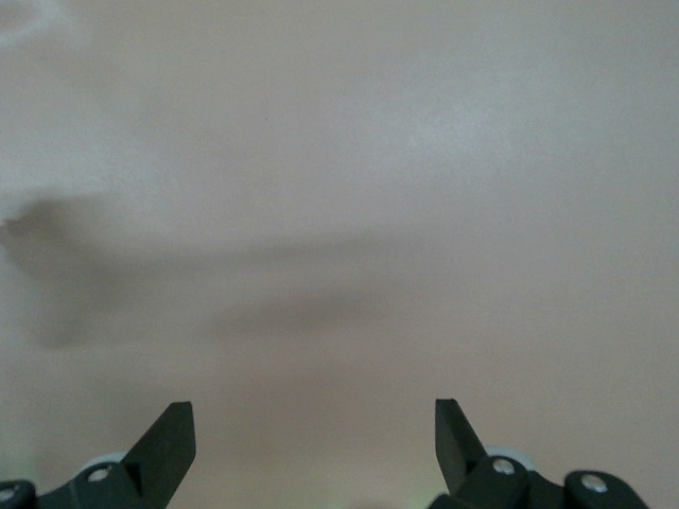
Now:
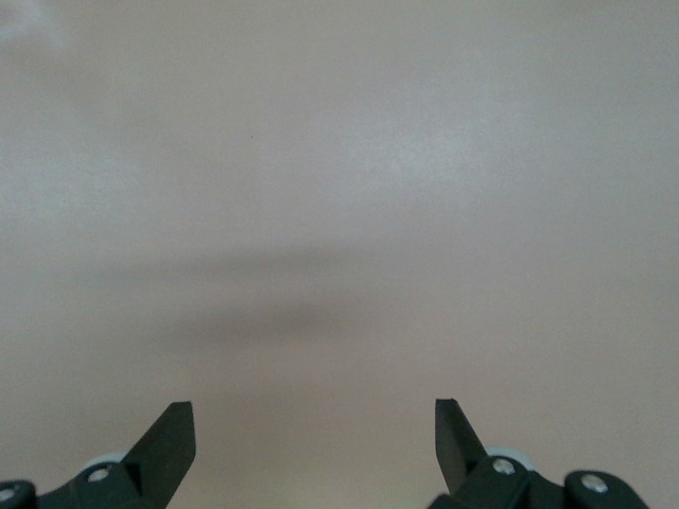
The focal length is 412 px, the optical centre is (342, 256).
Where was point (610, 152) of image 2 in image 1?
[646, 114]
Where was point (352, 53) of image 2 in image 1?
[365, 26]
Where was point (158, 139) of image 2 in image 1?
[175, 126]
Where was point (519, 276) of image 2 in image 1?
[547, 251]
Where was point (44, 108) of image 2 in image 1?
[66, 102]
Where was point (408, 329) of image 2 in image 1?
[432, 308]
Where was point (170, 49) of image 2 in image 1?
[182, 34]
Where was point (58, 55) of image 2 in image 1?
[77, 48]
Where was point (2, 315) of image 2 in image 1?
[40, 303]
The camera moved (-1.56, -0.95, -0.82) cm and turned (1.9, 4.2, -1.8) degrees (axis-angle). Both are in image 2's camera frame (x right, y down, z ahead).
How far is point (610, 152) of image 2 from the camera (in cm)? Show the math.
Match in image 1: (646, 114)
Lens distortion: small
With the camera's turn undone = (646, 114) rotated by (-1.9, -4.2, 1.8) degrees = (603, 144)
Shift in y = 144 - 152 = -8 px, too small to triangulate
Depth by eye ≈ 58.9 cm
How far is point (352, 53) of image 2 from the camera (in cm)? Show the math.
Match in image 1: (365, 26)
Lens distortion: small
With the camera's turn undone = (365, 26) rotated by (-1.9, -4.2, 1.8) degrees = (341, 44)
Shift in x = 341 - 352 = -11 px
Pixels from centre = 341 - 342 = -1 px
Depth = (focal length * move right - pixels from centre * move ahead) / shift = (412 * (-1.56) - (-1) * (-0.82)) / (-11) = (-642.72 - 0.82) / (-11) = -643.54 / (-11) = 58.5 cm
